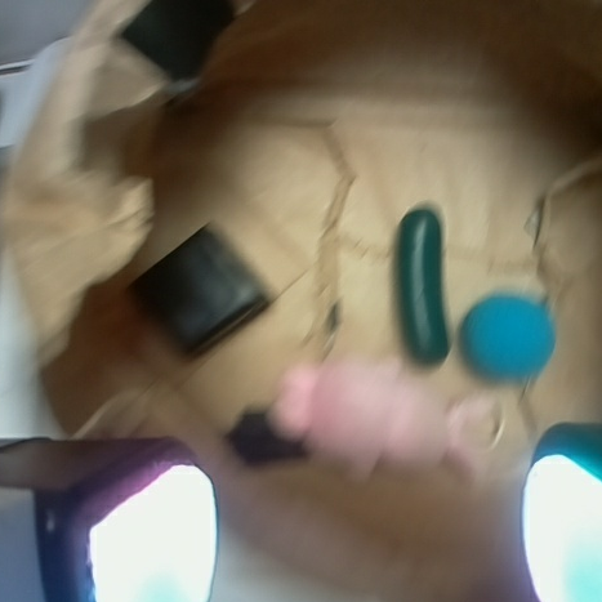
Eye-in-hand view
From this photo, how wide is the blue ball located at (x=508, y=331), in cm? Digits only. 4
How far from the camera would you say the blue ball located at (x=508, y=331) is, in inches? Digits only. 7
